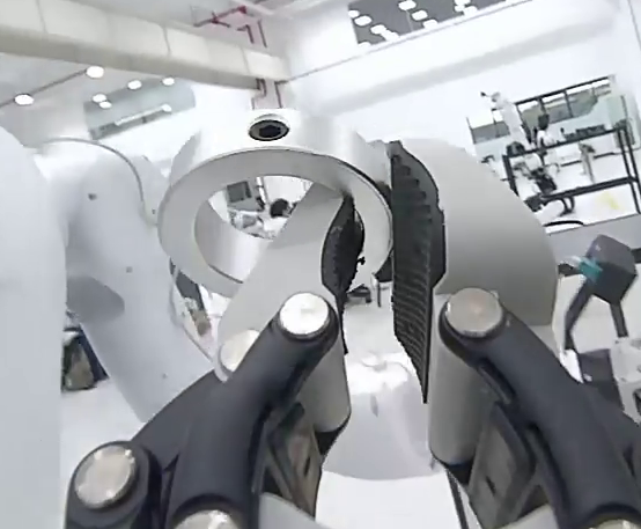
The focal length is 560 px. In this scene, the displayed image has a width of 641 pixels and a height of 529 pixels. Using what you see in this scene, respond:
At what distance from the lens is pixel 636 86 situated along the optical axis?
6.04 meters

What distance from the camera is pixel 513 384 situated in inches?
3.12

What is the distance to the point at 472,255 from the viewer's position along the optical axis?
0.321 feet

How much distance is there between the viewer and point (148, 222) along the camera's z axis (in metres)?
0.50

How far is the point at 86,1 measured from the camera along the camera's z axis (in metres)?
6.17

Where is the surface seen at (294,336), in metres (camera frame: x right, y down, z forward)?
(-0.005, 0.011, 0.090)

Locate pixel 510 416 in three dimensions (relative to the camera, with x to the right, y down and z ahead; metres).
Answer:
(0.026, 0.022, 0.080)

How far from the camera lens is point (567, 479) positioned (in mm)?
67

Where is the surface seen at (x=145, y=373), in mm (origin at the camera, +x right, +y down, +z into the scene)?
(-158, 94, 553)

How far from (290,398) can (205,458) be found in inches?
0.62

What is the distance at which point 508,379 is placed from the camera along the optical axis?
0.08m

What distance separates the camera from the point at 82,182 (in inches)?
18.30

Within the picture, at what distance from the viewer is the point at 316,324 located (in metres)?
0.09
